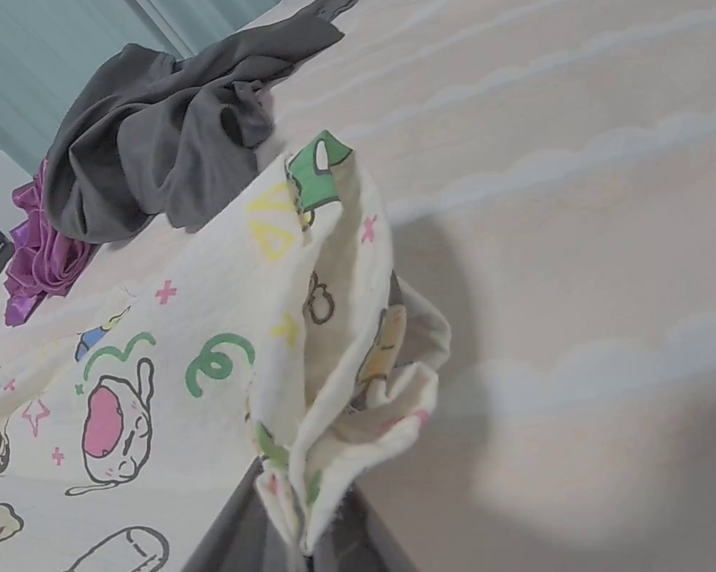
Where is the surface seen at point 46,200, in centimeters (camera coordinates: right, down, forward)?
(-27.6, -7.5, 25.3)

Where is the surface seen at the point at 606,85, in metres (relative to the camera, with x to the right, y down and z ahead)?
(0.112, -0.084, 0.136)

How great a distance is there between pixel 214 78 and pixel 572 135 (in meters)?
0.311

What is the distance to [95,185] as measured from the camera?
0.856 ft

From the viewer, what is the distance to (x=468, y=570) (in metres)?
0.073

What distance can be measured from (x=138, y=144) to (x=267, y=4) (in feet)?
4.412

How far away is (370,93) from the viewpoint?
22.7cm

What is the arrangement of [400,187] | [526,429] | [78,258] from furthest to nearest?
[78,258] > [400,187] > [526,429]

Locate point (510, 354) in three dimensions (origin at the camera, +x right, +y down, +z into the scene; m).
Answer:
(0.042, 0.019, 0.099)

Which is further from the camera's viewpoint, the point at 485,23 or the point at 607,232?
the point at 485,23

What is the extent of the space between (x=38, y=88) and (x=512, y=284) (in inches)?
92.80

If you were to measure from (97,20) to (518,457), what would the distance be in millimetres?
1970

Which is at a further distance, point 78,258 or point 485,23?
point 78,258

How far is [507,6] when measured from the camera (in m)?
0.216

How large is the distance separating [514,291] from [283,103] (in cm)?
26.6

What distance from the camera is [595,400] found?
0.272ft

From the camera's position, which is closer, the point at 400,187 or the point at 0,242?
the point at 400,187

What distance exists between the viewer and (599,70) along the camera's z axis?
0.143 m

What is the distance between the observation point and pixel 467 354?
0.345ft

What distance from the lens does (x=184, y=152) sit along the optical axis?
0.214 m

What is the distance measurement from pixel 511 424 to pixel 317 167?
0.083 m

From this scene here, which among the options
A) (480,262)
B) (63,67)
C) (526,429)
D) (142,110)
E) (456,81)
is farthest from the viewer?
(63,67)

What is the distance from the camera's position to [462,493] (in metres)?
0.084
